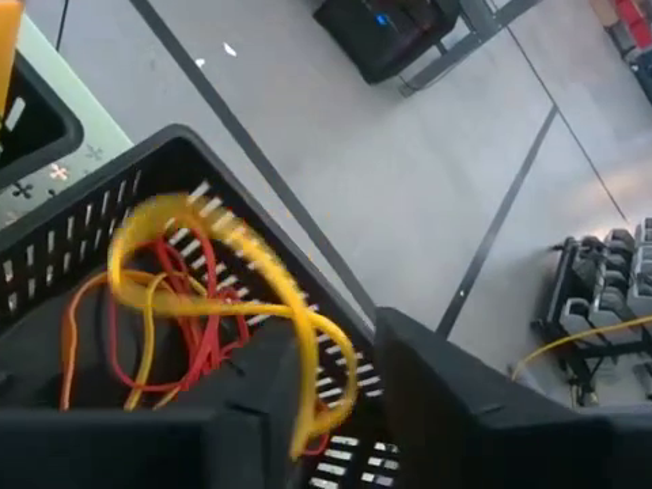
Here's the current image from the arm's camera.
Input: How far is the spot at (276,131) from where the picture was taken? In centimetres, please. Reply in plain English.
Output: From the lens, the spot at (276,131) is about 167 centimetres away.
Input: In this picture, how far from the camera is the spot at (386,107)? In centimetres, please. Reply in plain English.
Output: The camera depth at the spot at (386,107) is 221 centimetres.
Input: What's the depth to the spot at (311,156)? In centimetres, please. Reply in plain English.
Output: The spot at (311,156) sits 174 centimetres from the camera.
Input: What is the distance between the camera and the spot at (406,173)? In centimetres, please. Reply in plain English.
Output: Relative to the camera, the spot at (406,173) sits at a depth of 213 centimetres.
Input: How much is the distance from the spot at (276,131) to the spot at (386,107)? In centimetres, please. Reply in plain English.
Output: The 3D distance between the spot at (276,131) and the spot at (386,107) comes to 78 centimetres.
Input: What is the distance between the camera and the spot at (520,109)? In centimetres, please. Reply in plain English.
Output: The depth of the spot at (520,109) is 342 centimetres.
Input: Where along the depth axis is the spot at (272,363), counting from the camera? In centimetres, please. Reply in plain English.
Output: Looking through the camera, the spot at (272,363) is about 7 centimetres away.
